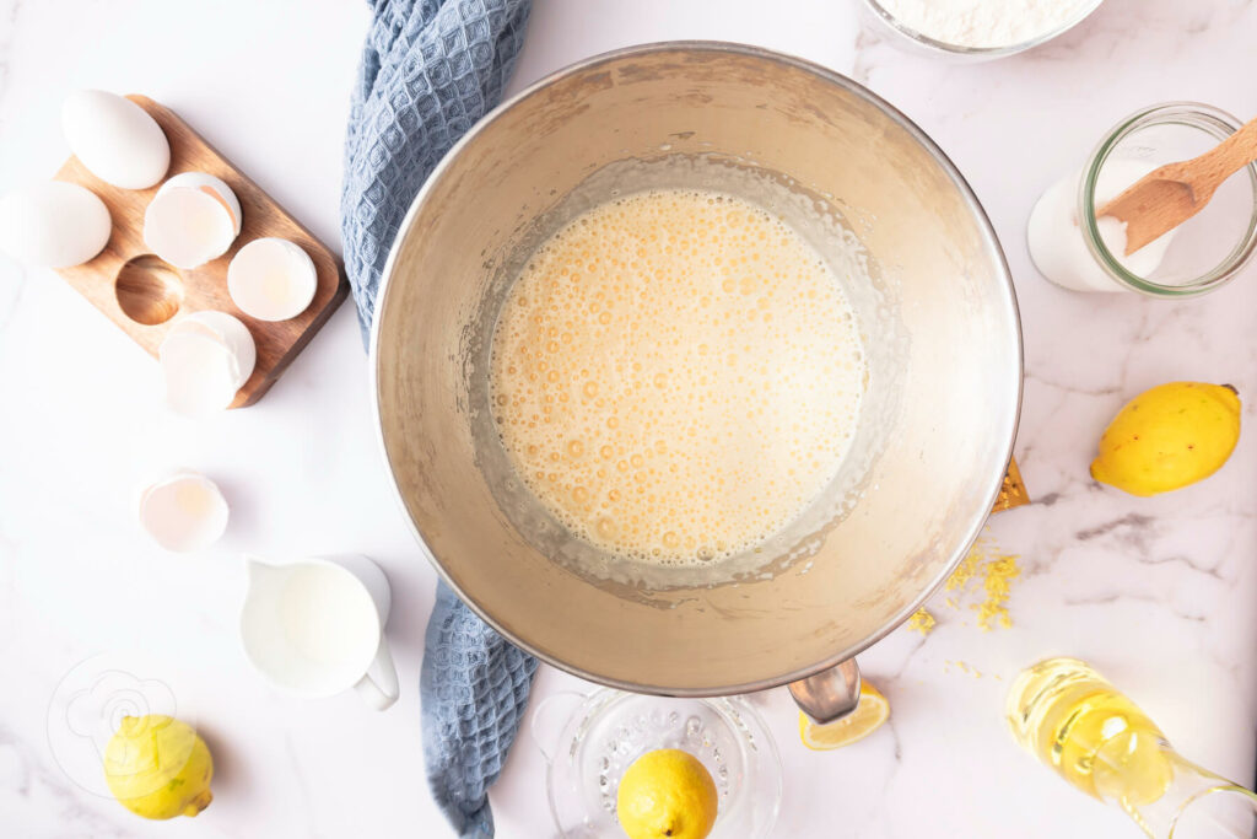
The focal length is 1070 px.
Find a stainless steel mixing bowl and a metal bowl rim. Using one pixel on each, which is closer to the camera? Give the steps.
Stainless steel mixing bowl: at (885, 279), depth ≈ 42.4 cm
Metal bowl rim: at (780, 60), depth ≈ 36.2 cm
Comparison: 36.2 < 42.4
Answer: metal bowl rim
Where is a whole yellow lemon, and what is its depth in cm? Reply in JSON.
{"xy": [1169, 437], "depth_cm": 44.6}
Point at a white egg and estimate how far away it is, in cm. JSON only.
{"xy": [114, 139], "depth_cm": 46.1}
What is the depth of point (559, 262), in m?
0.449
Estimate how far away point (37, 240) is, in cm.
46.7
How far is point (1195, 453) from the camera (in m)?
0.443
